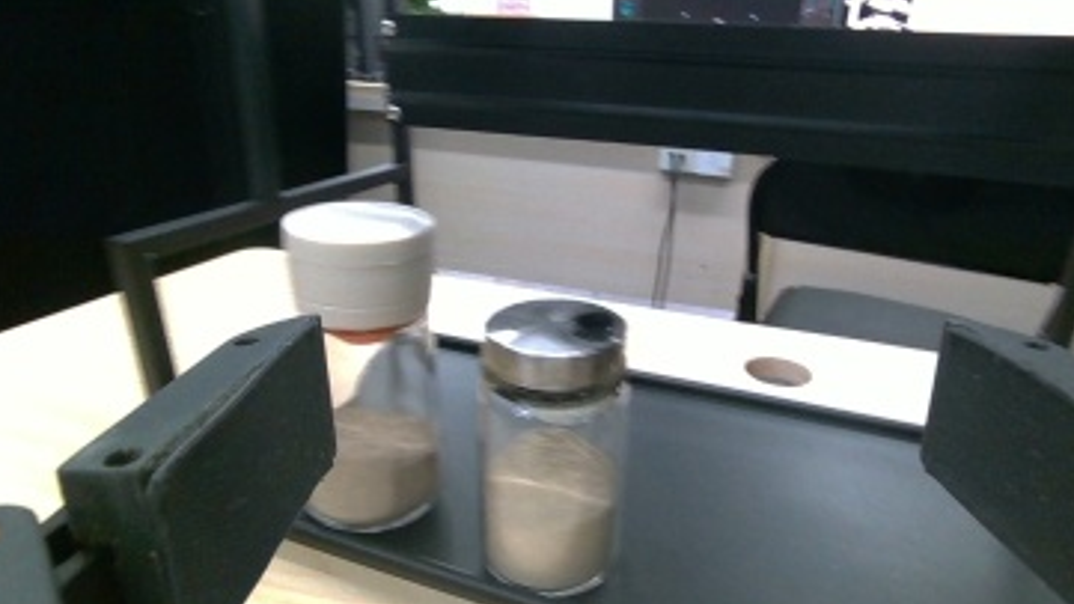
A gripper closing on the steel-capped jar at 554,444 needs an opening of about 2.1 inches.
Physically, the steel-capped jar at 554,444 is about 4.7 inches in length.
The segment joining the white-capped jar at 361,379 and the steel-capped jar at 554,444 has a length of 3.3 inches.
Relative to the camera, the steel-capped jar at 554,444 sits at a depth of 9.1 inches.
